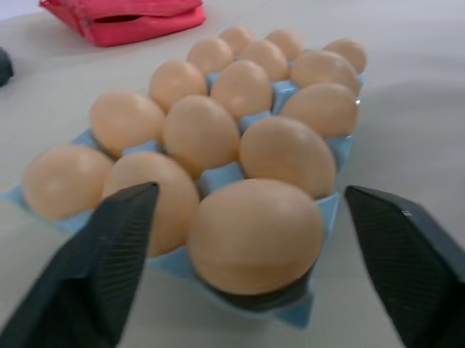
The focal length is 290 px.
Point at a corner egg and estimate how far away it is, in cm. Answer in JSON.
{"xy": [256, 235], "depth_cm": 8.3}
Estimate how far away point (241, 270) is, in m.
0.083
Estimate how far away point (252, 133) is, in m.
0.133
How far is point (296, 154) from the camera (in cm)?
12.1
